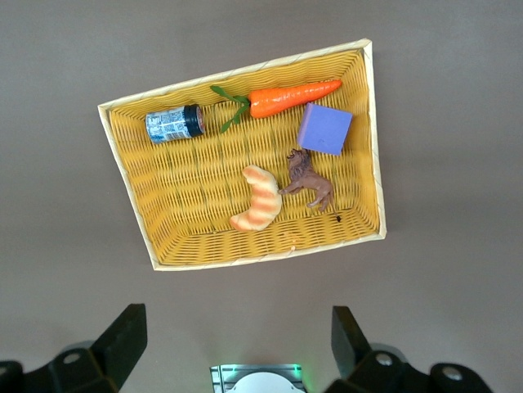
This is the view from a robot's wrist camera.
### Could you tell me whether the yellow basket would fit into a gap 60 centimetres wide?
Yes

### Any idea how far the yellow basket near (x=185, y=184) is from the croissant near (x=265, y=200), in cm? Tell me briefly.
The straight-line distance between the yellow basket near (x=185, y=184) and the croissant near (x=265, y=200) is 14.5 centimetres.

